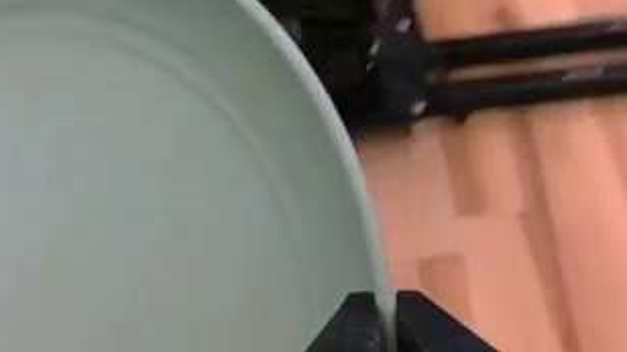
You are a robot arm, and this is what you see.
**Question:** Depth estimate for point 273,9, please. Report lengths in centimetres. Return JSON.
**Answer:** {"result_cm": 45.6}

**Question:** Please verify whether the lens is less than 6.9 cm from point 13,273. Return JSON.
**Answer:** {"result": false}

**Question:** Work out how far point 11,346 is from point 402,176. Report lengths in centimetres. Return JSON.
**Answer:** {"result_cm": 36.1}

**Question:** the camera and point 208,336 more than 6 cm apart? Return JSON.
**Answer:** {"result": true}

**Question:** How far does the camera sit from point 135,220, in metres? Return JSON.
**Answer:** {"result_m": 0.139}

